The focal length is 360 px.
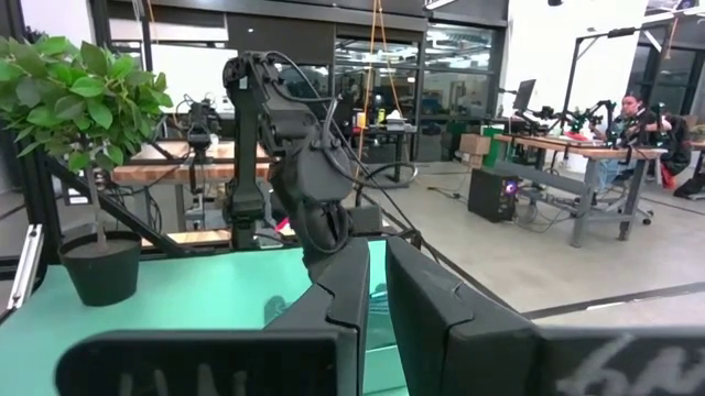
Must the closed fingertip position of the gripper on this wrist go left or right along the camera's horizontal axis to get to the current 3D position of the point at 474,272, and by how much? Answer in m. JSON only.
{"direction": "right", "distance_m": 0.824}

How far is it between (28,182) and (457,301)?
78.4 centimetres

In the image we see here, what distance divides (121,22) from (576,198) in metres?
4.551

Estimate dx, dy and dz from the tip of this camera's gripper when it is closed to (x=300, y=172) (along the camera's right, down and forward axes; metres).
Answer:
(-0.062, -0.041, 0.261)

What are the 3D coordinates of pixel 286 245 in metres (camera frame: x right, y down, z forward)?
(-0.140, 0.116, 0.792)

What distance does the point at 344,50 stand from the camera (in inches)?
175.96

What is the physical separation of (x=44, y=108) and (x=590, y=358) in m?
0.574

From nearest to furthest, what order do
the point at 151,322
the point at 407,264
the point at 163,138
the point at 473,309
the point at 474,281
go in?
the point at 473,309, the point at 407,264, the point at 151,322, the point at 163,138, the point at 474,281

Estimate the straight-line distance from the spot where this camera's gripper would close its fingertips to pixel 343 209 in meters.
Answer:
0.320

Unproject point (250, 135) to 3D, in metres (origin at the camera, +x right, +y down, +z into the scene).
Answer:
(-0.192, -0.111, 0.686)

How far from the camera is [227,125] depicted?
190.4 cm

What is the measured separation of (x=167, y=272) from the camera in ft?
2.189

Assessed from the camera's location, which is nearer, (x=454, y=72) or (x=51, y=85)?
(x=51, y=85)

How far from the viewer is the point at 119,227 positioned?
0.679m

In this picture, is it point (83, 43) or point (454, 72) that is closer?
point (83, 43)

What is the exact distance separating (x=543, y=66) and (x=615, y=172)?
197.9 cm

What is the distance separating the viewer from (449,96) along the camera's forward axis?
515.1 centimetres

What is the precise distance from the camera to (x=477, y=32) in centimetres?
502.0

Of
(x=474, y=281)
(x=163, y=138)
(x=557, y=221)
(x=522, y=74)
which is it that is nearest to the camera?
(x=163, y=138)

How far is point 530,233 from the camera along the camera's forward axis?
10.193 ft

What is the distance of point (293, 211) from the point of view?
0.421 metres

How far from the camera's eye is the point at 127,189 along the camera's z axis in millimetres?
1564

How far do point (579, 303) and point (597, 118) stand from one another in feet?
5.777

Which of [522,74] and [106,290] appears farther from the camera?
[522,74]

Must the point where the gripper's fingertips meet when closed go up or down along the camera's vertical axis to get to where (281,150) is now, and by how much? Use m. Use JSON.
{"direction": "up", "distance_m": 0.068}

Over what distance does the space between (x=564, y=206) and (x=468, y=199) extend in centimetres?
87.2

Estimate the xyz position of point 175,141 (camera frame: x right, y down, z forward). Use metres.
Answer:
(-0.931, -0.278, 1.894)
